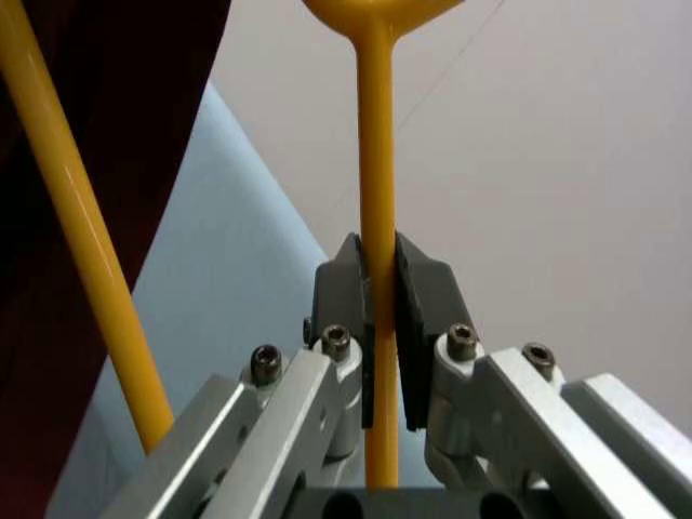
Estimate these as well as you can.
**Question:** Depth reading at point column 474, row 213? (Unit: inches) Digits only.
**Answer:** 24.5

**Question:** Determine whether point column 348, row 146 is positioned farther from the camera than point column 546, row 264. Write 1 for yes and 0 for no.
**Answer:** 1

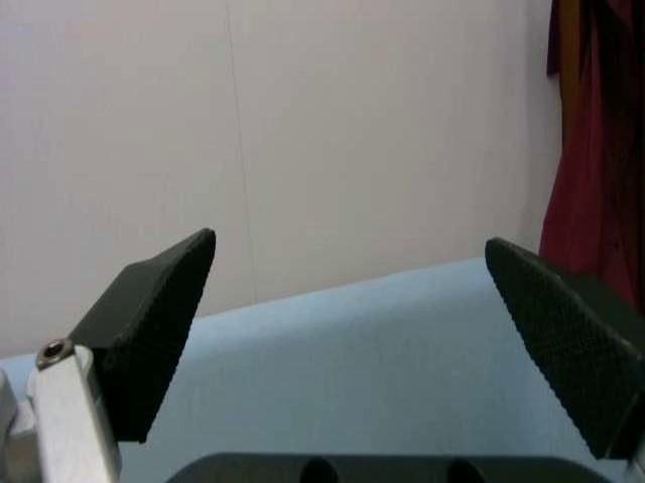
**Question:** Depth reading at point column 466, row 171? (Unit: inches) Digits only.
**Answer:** 32.0

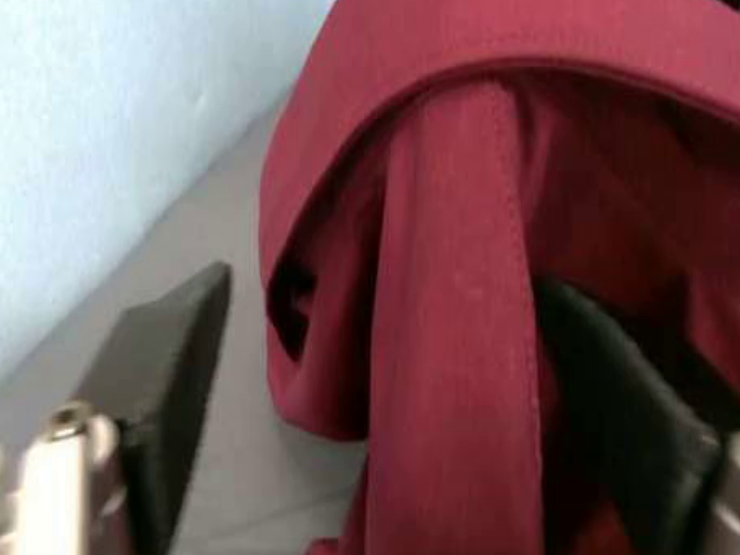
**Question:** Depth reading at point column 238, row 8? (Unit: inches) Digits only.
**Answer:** 26.4

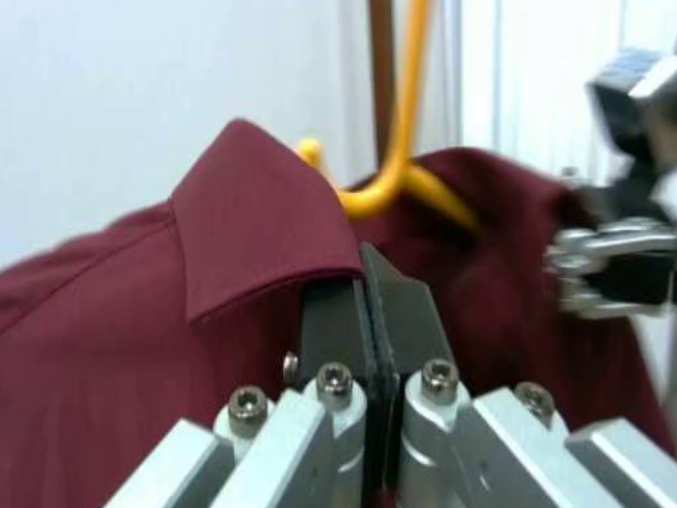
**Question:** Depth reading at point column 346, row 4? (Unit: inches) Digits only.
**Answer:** 36.5

